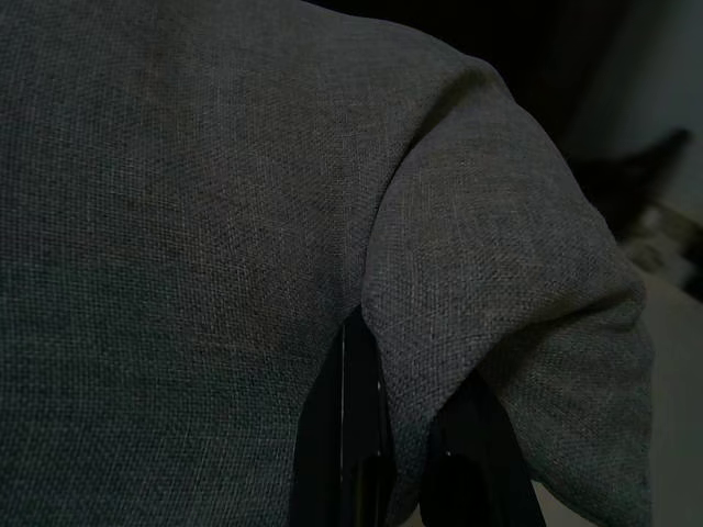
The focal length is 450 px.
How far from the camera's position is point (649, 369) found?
0.11 metres

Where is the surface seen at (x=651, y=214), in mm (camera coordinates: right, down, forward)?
(643, -92, 949)

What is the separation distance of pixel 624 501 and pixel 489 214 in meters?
0.07

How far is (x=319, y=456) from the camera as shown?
0.222 ft

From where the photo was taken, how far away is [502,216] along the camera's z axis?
0.318ft

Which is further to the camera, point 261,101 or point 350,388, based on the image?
point 261,101

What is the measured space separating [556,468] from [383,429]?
0.177 ft

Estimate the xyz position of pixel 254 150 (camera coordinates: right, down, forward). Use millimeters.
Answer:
(-25, -27, 114)

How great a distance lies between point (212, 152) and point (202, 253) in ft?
0.09

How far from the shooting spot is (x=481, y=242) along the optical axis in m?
0.09

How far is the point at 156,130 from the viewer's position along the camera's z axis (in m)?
0.10

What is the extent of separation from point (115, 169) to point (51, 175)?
0.01 m

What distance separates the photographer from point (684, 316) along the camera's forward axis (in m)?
0.89

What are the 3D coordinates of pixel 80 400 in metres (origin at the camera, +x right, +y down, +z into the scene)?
(-0.047, 0.025, 0.077)

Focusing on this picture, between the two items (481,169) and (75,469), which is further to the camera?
(481,169)

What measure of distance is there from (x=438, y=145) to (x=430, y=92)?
2.5 cm

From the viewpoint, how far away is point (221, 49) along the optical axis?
0.414 ft

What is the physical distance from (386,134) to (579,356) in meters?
0.07

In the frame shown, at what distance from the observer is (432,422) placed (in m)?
0.07

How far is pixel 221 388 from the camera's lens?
0.289ft
